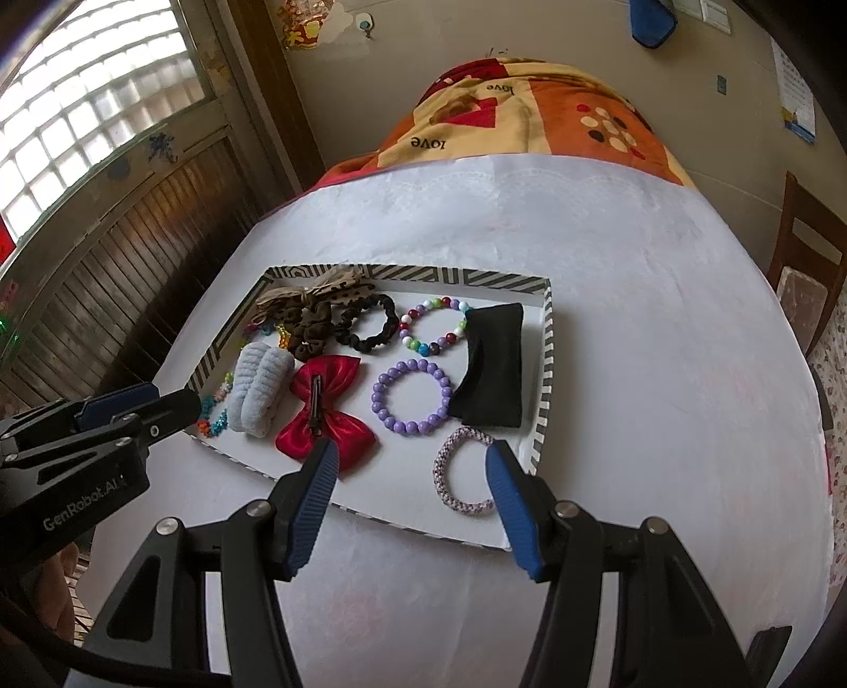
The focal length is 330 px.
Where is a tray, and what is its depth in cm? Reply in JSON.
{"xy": [389, 488], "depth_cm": 22.3}
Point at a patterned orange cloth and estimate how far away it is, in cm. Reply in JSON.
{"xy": [522, 106], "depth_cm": 40.2}
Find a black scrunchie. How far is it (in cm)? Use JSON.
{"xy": [345, 337], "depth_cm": 30.5}
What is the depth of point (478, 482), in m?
0.21
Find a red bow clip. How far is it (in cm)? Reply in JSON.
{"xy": [322, 378], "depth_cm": 27.0}
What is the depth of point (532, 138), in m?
0.37
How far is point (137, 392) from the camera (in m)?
0.14
